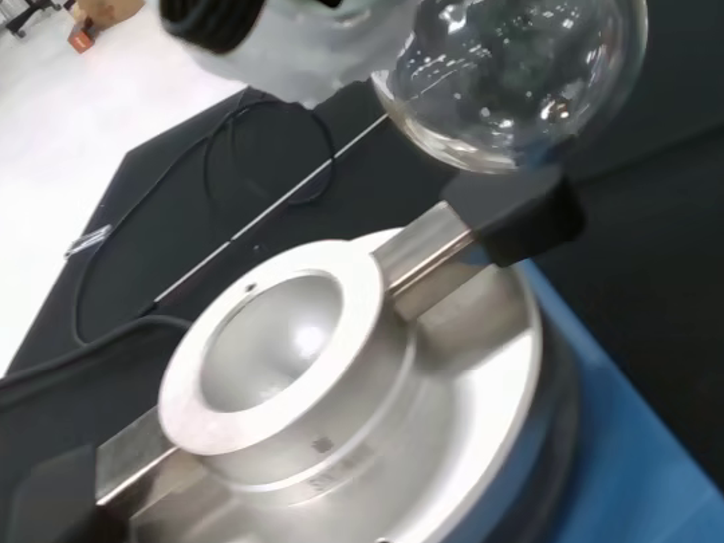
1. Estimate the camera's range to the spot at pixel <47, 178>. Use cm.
Approx. 369.0 cm.
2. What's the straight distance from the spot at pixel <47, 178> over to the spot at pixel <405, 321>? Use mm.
Approx. 3757 mm.
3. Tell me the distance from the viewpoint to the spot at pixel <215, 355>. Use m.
Approx. 0.253 m.
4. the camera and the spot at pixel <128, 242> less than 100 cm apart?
Yes.
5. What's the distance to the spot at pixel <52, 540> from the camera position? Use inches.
Approx. 9.1 in.
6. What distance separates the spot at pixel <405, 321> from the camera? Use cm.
Approx. 23.3 cm.
